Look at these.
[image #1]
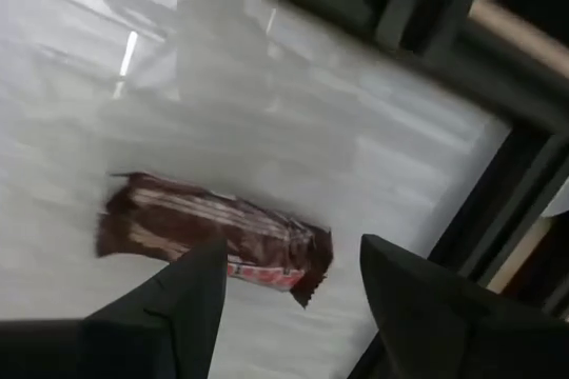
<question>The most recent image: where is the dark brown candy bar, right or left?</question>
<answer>left</answer>
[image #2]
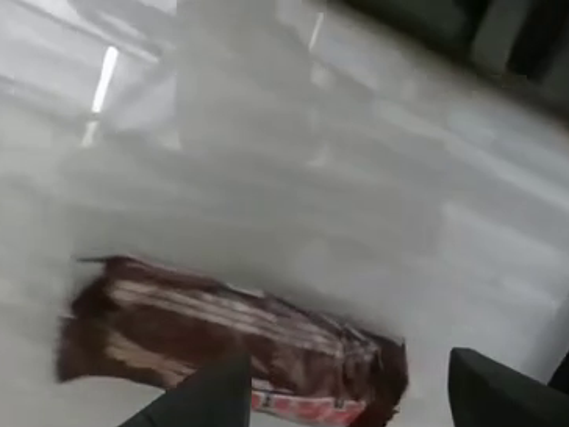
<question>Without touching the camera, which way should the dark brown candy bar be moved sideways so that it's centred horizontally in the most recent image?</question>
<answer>right</answer>
